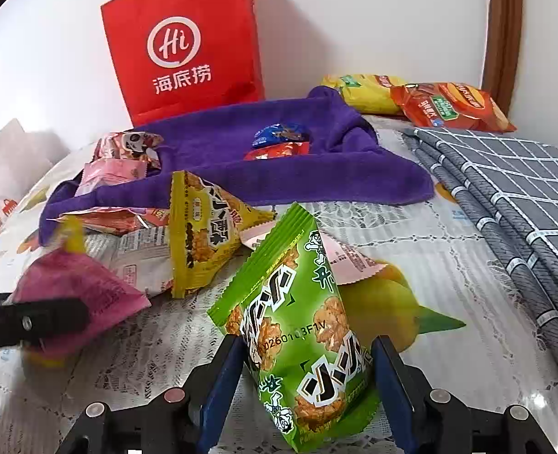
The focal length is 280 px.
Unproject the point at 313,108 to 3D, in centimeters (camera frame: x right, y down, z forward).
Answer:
(4.2, -15.9, 35.2)

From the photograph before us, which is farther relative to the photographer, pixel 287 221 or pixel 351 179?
pixel 351 179

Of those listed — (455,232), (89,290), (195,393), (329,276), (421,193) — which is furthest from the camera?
(421,193)

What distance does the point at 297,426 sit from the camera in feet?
0.224

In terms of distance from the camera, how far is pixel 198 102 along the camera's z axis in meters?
0.403

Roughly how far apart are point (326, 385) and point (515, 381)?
0.104m

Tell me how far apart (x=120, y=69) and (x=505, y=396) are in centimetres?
56.3

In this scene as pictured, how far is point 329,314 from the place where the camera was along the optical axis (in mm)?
87

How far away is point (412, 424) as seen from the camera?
54 mm

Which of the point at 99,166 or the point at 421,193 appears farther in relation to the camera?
the point at 99,166

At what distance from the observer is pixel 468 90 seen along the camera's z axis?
326 mm

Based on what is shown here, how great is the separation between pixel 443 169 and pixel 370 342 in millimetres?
181

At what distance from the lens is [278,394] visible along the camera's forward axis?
0.076m

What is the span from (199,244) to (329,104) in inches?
10.91

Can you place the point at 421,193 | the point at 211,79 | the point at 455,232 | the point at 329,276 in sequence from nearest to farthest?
the point at 329,276, the point at 455,232, the point at 421,193, the point at 211,79

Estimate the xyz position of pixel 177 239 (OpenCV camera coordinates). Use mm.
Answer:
(-54, 5, 142)

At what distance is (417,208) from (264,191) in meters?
0.118

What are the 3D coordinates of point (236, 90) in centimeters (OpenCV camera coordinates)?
(-6.9, -21.1, 39.4)

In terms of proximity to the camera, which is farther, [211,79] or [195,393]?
[211,79]

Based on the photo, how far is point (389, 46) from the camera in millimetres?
428

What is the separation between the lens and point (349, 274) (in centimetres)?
13.9

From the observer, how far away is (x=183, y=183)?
14.2cm

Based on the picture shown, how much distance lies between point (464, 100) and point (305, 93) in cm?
29.0
